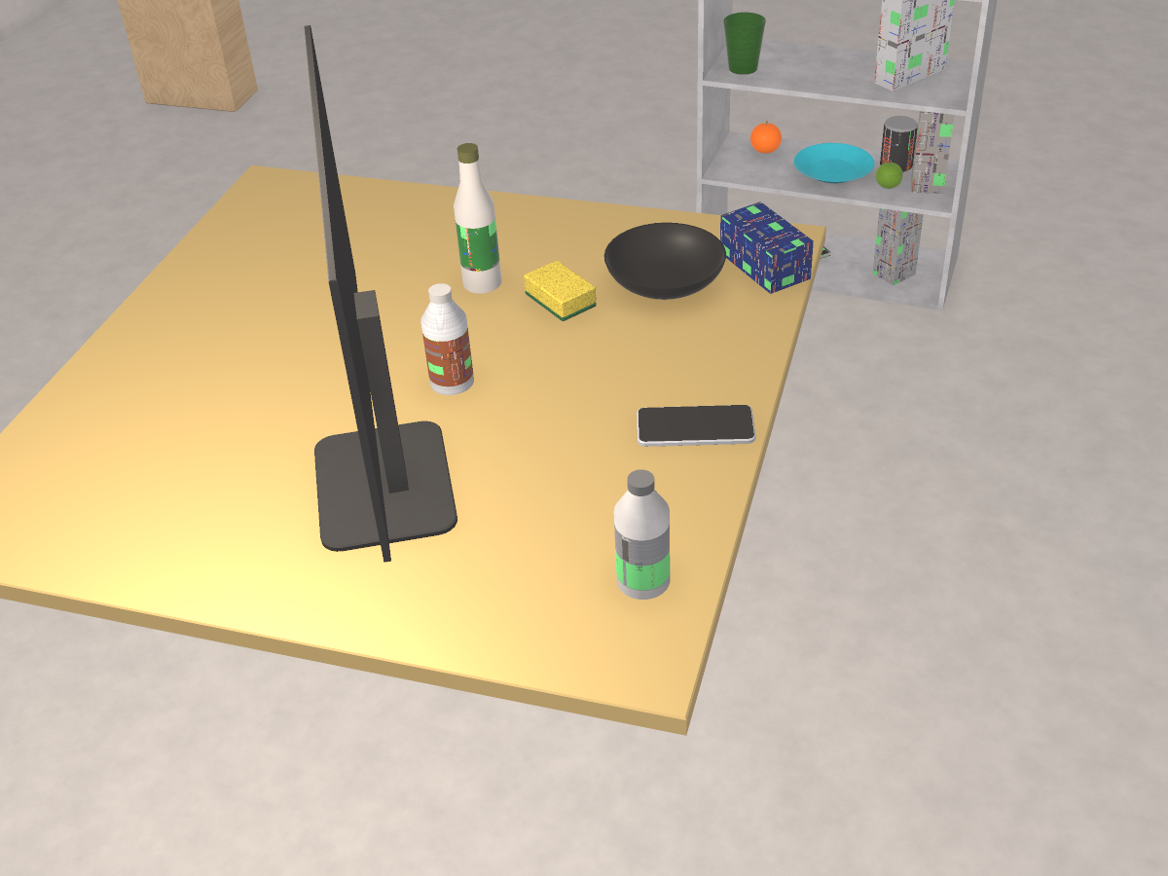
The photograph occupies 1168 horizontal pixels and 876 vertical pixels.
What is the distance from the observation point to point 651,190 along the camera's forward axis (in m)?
3.612

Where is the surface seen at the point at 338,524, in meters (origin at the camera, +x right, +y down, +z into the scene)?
(-0.305, 0.107, 1.698)

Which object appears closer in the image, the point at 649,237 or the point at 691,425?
the point at 691,425

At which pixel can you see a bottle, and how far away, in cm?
(476, 226), 201.7 cm

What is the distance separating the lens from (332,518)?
1706 mm

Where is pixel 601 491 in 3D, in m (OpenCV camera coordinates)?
(0.022, 0.067, 1.737)

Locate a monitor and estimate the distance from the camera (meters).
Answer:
(340,455), 1.799 meters

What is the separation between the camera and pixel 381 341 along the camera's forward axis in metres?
1.589

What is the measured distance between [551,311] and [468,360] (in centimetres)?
20.5

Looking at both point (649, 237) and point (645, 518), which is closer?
point (645, 518)

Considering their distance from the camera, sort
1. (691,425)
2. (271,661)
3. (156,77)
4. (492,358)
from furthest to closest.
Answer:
(156,77)
(271,661)
(492,358)
(691,425)

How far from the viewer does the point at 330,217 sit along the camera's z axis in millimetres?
1310

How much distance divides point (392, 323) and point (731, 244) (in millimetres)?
532

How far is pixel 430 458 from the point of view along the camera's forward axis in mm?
1785

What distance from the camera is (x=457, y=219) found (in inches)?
79.63

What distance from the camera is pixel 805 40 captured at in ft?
14.028

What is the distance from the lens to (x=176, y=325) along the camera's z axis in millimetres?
2064

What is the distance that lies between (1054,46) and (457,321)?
3007 mm

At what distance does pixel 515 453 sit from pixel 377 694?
2.424 ft
